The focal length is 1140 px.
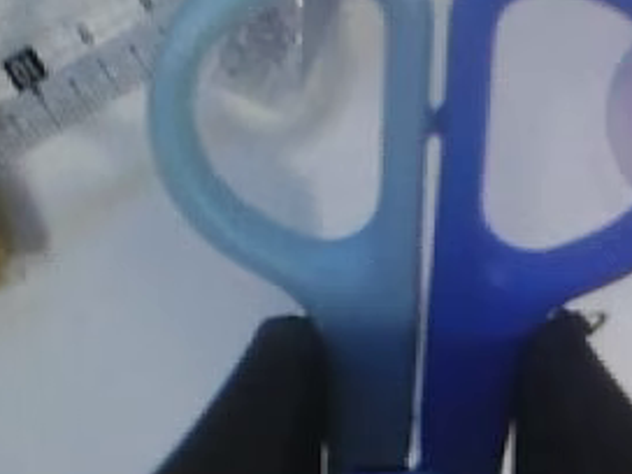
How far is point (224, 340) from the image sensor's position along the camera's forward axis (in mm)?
186

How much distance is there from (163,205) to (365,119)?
35 millimetres

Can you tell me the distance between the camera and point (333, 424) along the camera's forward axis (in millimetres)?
114

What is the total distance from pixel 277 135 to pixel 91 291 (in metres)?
0.038

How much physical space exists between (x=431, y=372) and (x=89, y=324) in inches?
3.41

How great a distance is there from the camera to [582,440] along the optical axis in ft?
0.305

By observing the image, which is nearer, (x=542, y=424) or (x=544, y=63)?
(x=542, y=424)

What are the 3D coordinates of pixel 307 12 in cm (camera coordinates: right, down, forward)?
(-0.1, -3.5, 17.8)

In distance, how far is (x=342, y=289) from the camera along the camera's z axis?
0.109 metres

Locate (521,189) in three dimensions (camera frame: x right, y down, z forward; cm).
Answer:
(3.4, -0.8, 18.6)

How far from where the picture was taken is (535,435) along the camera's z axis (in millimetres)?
101

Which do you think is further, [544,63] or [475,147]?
[544,63]

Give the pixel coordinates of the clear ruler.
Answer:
[119,45]

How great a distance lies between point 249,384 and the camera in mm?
105

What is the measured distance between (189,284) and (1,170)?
34 millimetres

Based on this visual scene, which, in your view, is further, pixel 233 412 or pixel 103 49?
pixel 103 49

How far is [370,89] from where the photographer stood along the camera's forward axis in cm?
18.3

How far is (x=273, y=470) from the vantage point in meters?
0.091
